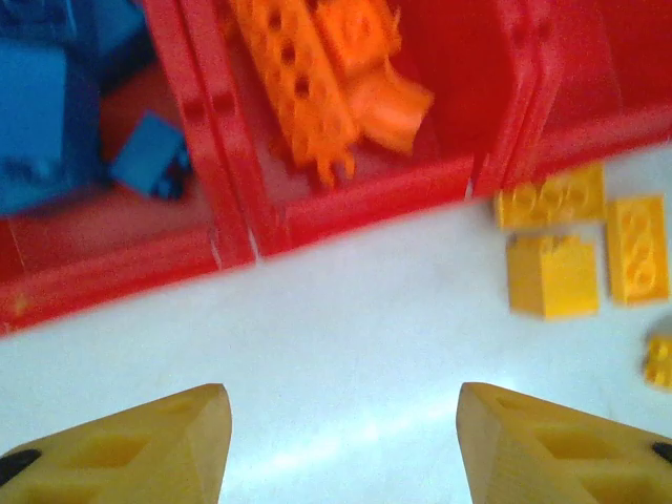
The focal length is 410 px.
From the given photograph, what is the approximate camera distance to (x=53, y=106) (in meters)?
0.141

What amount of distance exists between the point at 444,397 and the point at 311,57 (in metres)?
0.190

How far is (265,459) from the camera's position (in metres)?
0.218

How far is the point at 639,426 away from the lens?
9.98 inches

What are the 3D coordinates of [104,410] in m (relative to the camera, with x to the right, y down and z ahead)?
(-0.117, 0.080, 0.206)

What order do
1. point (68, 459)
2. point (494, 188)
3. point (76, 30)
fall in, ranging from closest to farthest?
point (68, 459), point (76, 30), point (494, 188)

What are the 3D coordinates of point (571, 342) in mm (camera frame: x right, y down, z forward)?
(141, 55, 245)

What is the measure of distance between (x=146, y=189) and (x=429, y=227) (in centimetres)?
14.5

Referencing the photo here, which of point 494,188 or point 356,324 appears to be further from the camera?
point 356,324

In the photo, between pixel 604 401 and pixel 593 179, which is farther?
pixel 604 401

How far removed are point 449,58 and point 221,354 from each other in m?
0.183

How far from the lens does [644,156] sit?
251 mm

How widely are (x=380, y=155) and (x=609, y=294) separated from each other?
164 mm

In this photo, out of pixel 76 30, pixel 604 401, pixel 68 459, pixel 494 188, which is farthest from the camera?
pixel 604 401

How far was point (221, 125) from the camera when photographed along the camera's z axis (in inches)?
5.35

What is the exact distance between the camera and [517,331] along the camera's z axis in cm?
24.0

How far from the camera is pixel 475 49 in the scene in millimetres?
170

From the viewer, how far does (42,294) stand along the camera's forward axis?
0.531ft

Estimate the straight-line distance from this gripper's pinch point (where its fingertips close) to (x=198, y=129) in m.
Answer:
0.098

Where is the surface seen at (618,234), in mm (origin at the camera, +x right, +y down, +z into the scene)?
(163, -10, 236)

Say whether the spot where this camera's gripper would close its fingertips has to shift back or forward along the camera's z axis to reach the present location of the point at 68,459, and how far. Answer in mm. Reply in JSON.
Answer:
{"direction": "back", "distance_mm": 31}

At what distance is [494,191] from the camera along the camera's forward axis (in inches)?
7.91

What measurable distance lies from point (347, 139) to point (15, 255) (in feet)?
0.538

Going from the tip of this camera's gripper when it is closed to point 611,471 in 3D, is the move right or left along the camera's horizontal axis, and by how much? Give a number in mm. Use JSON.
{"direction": "right", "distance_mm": 37}

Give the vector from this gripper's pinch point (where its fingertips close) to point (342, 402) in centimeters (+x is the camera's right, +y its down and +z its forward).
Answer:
(0.2, 4.7, 13.1)

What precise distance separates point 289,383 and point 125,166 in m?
0.132

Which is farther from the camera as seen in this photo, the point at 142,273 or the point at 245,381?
the point at 245,381
